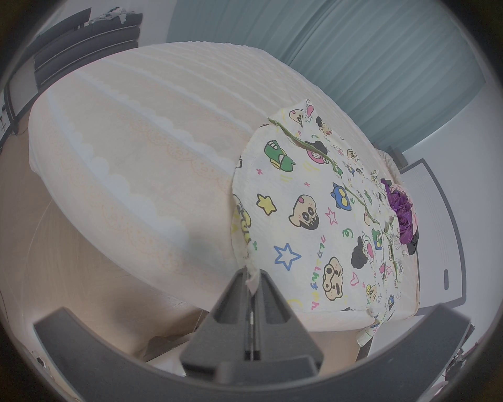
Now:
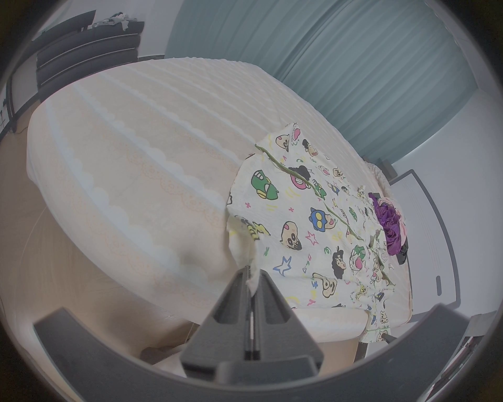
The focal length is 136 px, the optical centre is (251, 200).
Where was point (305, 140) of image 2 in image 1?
[318, 118]
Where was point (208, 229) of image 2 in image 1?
[221, 198]
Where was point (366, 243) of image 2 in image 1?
[381, 228]
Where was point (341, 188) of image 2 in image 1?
[356, 170]
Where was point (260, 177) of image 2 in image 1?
[274, 146]
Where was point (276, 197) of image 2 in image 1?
[291, 169]
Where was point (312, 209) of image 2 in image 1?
[334, 184]
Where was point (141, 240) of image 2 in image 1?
[143, 210]
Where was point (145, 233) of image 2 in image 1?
[148, 202]
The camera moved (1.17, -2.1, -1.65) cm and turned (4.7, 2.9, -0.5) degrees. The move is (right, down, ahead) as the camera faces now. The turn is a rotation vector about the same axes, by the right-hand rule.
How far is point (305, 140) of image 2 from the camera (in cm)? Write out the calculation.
Match in image 1: (318, 118)
Lens distortion: too large to triangulate
Estimated depth ≈ 30.9 cm
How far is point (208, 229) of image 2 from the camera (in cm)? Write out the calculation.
Match in image 1: (221, 198)
Lens distortion: small
With the camera's turn undone = (221, 198) rotated by (-4.7, -2.9, 0.5) degrees = (214, 209)
Parallax in y = 209 − 229 = -20 px
Pixels from centre = 209 − 200 = 9 px
Depth = (focal length × move down − pixels from centre × move ahead) / parallax = (136 × (-2.1) − 9 × (-1.65)) / (-20) = (-285.6 − (-14.85)) / (-20) = -270.75 / (-20) = 13.5 cm
